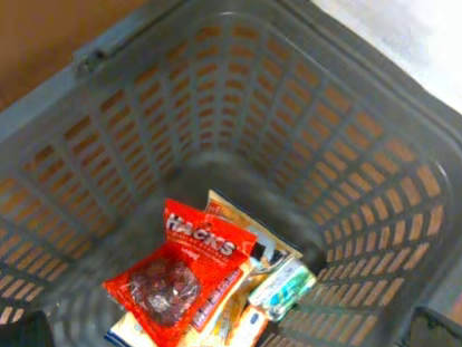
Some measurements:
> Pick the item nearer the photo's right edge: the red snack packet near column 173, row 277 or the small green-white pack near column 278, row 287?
The small green-white pack.
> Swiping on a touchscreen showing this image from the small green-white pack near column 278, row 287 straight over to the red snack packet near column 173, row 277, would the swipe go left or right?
Left.
